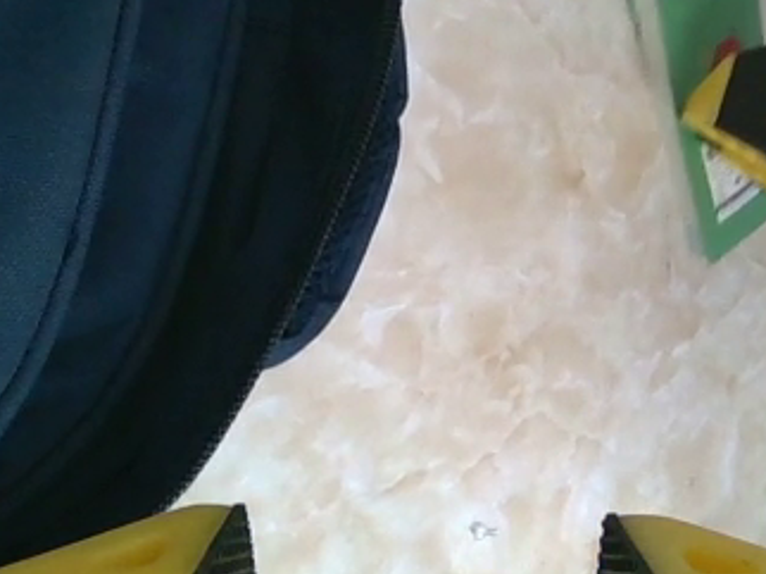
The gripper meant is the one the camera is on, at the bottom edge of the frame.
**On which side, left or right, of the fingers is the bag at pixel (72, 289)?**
left

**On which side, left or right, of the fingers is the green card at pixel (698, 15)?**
right

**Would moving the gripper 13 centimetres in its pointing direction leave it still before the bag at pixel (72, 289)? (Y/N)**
N

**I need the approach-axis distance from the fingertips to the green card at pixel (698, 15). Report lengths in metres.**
0.397

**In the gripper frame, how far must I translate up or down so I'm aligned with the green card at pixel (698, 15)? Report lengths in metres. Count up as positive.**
-0.044

